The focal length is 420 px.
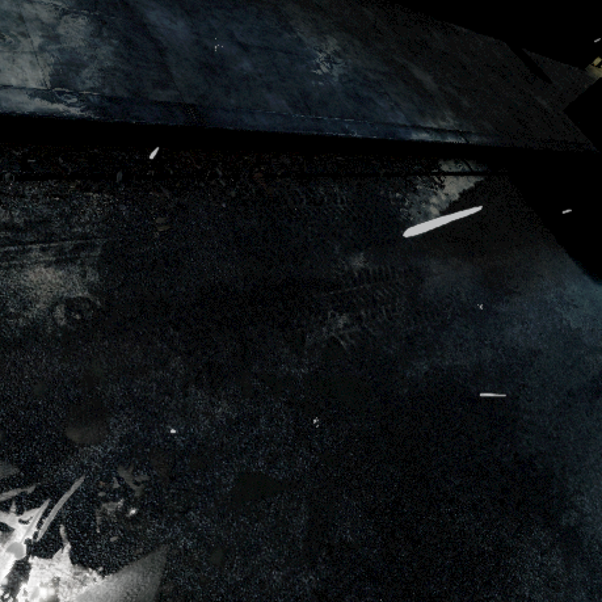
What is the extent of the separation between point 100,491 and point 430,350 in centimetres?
333

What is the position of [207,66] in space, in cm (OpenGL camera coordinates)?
(-106, 265, -463)

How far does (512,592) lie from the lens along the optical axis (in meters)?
3.48

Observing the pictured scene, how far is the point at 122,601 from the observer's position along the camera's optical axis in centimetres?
215

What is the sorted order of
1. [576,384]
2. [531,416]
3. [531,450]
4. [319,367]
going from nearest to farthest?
[319,367] → [531,450] → [531,416] → [576,384]

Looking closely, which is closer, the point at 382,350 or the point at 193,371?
the point at 193,371

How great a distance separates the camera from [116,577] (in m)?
2.19

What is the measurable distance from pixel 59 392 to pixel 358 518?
88.5 inches

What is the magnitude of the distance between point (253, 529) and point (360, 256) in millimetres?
2950

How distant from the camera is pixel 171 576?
7.62 feet

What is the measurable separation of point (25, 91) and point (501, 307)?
5.60 m

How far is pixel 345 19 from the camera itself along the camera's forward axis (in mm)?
7517

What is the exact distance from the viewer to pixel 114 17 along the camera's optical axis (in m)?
4.23

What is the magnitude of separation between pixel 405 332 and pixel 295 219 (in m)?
1.63

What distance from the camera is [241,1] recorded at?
588cm

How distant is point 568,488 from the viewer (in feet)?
14.6

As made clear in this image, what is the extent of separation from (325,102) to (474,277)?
2971mm

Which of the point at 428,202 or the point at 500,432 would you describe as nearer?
the point at 500,432

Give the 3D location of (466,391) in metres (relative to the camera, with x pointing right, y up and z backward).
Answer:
(1.64, -0.91, -4.43)

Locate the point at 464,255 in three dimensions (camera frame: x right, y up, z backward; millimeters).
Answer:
(2144, 610, -5832)

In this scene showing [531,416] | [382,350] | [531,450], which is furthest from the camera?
[531,416]

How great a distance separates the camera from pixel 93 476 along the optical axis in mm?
2356
